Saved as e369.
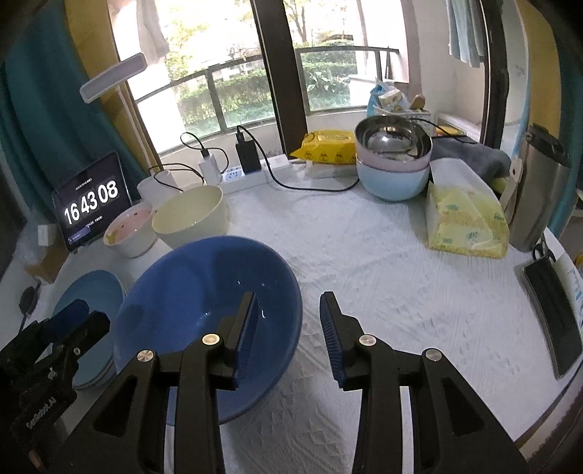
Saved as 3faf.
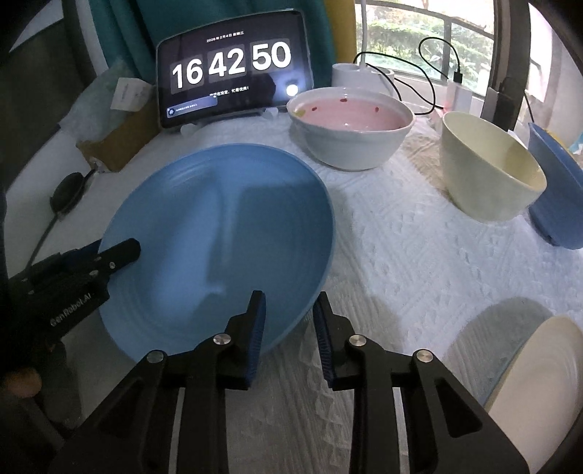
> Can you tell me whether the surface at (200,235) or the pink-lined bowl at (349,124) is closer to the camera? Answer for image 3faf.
Pretty sure it's the surface at (200,235).
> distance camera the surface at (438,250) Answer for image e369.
Roughly 23.4 centimeters from the viewpoint.
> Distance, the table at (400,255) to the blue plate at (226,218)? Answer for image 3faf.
About 13.6 centimeters.
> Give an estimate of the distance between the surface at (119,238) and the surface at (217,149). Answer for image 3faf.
Estimated: 12.6 centimeters.
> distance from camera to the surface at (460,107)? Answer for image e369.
149.4 centimeters from the camera.
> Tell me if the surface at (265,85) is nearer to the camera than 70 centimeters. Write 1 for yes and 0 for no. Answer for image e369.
0
